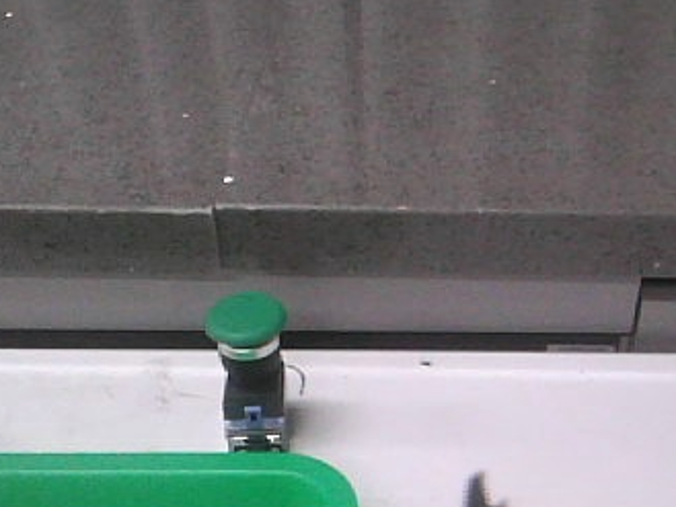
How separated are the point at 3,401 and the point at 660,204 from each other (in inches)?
14.05

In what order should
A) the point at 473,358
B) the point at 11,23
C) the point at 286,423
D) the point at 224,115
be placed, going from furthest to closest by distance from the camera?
the point at 11,23
the point at 224,115
the point at 473,358
the point at 286,423

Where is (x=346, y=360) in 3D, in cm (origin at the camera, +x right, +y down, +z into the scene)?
(0.5, 5.9, 56.1)

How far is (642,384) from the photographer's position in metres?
0.53

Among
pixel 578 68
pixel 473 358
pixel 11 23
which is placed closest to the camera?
pixel 473 358

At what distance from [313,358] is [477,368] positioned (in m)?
0.09

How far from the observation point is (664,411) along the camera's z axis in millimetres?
514

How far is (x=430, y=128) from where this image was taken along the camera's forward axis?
591 mm

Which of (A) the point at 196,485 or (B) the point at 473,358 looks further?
(B) the point at 473,358

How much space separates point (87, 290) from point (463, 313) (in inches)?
8.15

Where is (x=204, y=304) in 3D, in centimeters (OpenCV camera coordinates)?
(-7.4, 2.9, 56.7)

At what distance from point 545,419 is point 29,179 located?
0.30 m

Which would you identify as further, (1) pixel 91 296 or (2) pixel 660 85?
(2) pixel 660 85

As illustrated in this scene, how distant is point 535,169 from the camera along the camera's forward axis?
54.7cm

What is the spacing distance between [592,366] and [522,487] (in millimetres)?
103

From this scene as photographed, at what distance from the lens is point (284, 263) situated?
536mm

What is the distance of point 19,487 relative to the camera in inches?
17.83

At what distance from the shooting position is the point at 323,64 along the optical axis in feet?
2.21

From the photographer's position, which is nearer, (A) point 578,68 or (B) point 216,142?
(B) point 216,142

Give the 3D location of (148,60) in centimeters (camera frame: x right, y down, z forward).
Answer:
(-12.2, -12.5, 68.2)

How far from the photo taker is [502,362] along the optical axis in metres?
0.55

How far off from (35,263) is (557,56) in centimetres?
35.9

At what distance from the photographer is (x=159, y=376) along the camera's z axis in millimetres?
555
